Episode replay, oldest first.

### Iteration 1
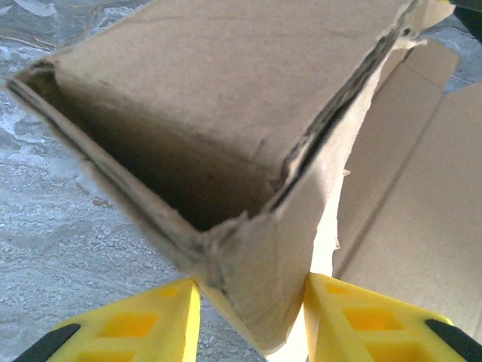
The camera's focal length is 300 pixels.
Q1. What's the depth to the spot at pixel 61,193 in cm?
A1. About 17.6 cm.

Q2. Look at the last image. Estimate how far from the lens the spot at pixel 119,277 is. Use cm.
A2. About 16.9 cm.


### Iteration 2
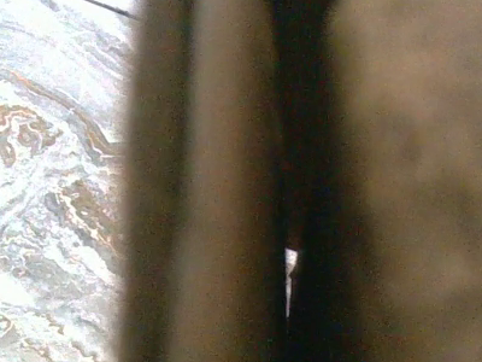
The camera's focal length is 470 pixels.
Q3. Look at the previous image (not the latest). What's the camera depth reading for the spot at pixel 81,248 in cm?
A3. About 16.8 cm.

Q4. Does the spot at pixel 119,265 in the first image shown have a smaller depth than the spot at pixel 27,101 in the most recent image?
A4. Yes.

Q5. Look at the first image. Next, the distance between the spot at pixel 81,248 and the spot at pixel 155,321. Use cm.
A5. About 12.7 cm.

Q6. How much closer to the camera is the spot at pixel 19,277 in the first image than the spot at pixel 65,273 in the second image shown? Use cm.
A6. 21.1 cm.

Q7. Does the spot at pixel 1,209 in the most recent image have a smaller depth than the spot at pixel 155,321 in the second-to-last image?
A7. No.

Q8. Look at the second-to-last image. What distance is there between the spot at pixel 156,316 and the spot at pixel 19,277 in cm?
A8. About 13.6 cm.

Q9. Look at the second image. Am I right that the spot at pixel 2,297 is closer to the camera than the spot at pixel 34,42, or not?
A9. Yes.

